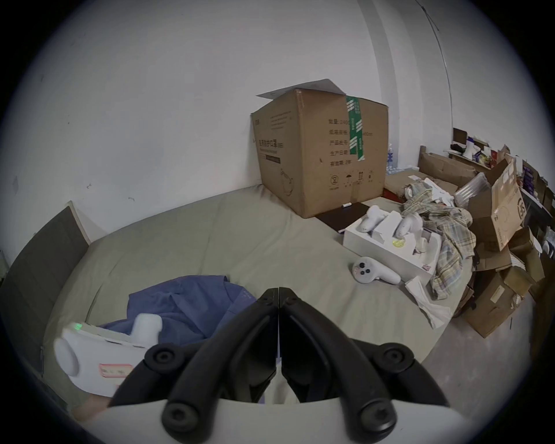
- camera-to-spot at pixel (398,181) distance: 79.2 cm
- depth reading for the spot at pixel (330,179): 61.9 cm
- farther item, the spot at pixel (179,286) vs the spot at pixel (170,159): The spot at pixel (170,159)
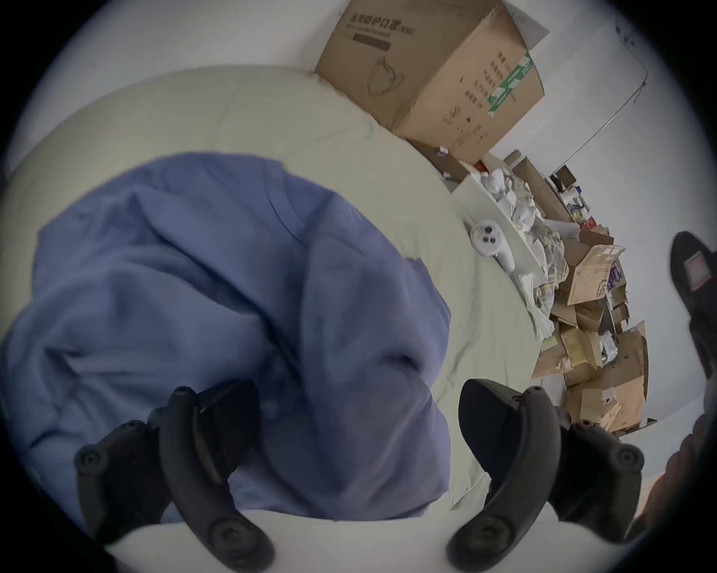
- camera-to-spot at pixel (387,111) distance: 42.3 cm
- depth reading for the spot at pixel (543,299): 37.3 cm
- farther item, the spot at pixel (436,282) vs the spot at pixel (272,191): The spot at pixel (436,282)
